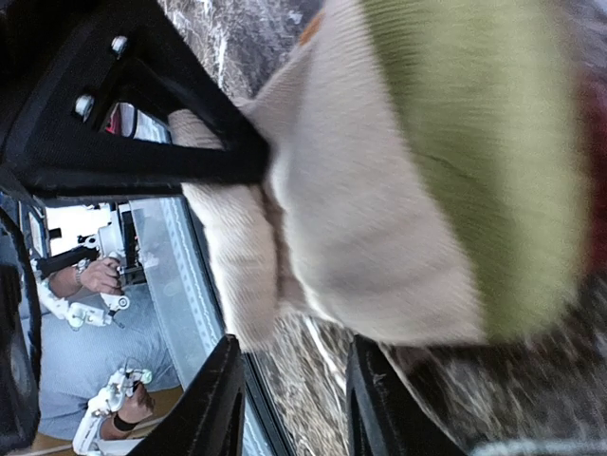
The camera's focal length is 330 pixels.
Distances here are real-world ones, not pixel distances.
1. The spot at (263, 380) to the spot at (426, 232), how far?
approximately 16.8cm
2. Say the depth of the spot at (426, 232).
approximately 6.1cm
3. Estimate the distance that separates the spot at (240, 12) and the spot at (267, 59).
approximately 3.7cm
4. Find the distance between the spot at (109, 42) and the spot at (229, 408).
approximately 9.6cm
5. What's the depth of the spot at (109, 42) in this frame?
approximately 6.8cm
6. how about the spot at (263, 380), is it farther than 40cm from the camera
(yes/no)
no
